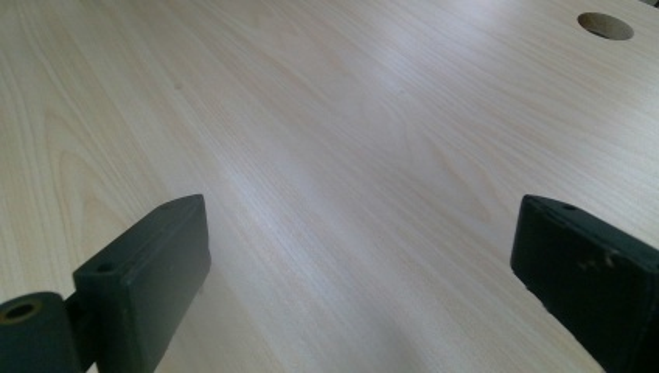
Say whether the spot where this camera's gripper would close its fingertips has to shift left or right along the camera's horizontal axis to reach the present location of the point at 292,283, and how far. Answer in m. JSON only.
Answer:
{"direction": "left", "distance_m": 0.026}

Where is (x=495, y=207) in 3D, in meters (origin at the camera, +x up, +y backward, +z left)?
(-0.012, -0.193, -0.095)

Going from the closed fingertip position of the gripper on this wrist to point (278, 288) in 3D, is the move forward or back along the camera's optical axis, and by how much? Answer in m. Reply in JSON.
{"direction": "forward", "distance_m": 0.049}

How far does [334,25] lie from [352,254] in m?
0.215

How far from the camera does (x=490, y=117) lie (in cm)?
23.7

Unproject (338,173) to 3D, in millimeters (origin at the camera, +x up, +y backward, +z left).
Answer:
(8, -202, -5)

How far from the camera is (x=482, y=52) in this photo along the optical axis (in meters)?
0.283

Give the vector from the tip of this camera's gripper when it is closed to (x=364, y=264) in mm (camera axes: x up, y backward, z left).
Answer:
(-33, -58, -9)

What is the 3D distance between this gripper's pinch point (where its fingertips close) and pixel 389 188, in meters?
0.089

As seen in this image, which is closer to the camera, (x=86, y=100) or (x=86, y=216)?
(x=86, y=216)

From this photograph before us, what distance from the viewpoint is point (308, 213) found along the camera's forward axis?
186 millimetres

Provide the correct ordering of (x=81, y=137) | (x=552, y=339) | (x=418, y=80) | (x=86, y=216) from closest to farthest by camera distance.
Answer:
1. (x=552, y=339)
2. (x=86, y=216)
3. (x=81, y=137)
4. (x=418, y=80)

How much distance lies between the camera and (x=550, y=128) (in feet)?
0.767

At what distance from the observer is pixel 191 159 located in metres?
0.203

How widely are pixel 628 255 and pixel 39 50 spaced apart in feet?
1.169

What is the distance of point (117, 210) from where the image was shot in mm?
181

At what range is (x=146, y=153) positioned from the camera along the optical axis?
0.205 metres

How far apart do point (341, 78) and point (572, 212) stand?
0.660 ft

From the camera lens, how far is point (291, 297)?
0.159m

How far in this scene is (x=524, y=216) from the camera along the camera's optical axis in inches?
3.50

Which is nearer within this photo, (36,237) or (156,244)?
(156,244)

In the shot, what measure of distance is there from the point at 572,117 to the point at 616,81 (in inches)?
2.73

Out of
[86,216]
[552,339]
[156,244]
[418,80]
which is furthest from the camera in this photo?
[418,80]

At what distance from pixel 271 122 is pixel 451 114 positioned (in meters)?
0.125

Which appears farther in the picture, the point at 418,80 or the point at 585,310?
the point at 418,80

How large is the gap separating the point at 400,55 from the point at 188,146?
18.0cm

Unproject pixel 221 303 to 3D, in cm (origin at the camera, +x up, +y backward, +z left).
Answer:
(-5.5, -15.6, 5.0)
